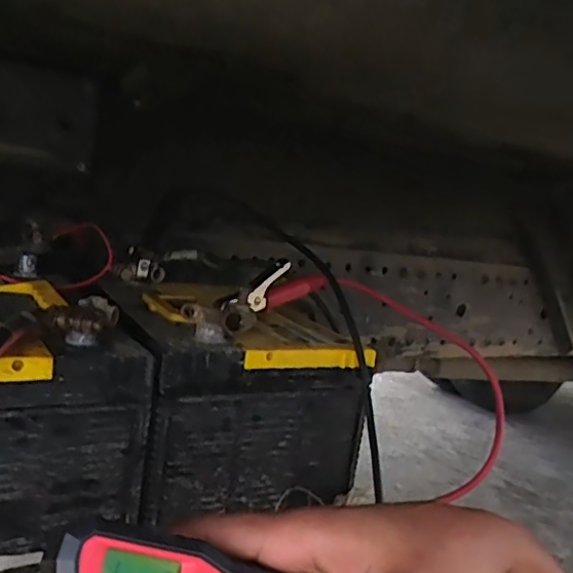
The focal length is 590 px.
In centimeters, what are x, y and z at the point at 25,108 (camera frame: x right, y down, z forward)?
(-25.2, -17.2, 56.7)

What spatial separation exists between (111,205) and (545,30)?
506mm

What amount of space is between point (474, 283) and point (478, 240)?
77mm

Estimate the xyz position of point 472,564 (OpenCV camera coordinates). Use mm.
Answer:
(86, 129, 272)

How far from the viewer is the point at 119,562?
0.755 feet

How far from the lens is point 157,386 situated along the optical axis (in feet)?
1.224

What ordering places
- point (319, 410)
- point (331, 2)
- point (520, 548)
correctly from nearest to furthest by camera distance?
point (520, 548), point (331, 2), point (319, 410)

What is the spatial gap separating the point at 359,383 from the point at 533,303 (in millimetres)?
816

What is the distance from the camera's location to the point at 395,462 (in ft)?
6.241

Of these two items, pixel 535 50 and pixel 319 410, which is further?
pixel 319 410

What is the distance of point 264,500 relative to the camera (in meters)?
0.428

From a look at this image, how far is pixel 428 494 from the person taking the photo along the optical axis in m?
1.817

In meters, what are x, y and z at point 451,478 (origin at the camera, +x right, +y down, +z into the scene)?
(0.535, 0.621, 1.905)

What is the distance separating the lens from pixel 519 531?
11.99 inches

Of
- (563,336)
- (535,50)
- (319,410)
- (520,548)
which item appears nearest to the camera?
(520,548)

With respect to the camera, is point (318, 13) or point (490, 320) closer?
point (318, 13)

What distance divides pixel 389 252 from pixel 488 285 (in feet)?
0.779

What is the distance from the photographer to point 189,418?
0.388 metres

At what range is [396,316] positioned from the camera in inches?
36.72

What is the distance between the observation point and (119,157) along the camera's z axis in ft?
2.205

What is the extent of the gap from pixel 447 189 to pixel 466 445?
1.508 m

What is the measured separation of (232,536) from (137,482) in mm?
122

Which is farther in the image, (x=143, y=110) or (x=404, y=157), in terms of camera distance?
(x=404, y=157)
